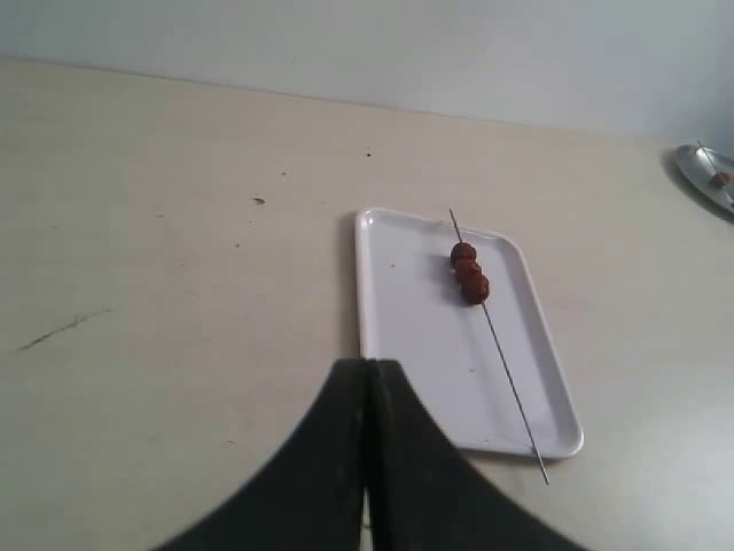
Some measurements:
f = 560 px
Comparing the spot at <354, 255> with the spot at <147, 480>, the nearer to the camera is the spot at <147, 480>.
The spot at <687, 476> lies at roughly forty-nine centimetres from the camera.
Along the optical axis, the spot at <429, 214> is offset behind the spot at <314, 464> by fifty-six centimetres.
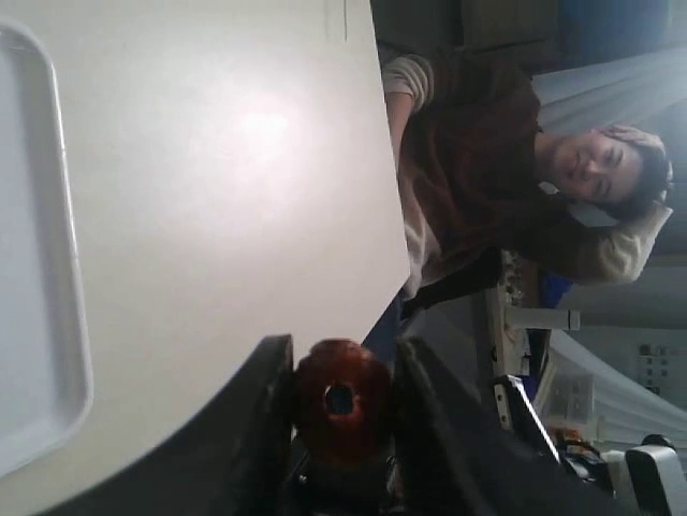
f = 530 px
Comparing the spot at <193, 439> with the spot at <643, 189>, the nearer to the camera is the spot at <193, 439>.
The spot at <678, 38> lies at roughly two hundred forty-three centimetres from the camera.
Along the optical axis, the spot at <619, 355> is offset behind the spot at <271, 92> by three hundred ninety-seven centimetres.
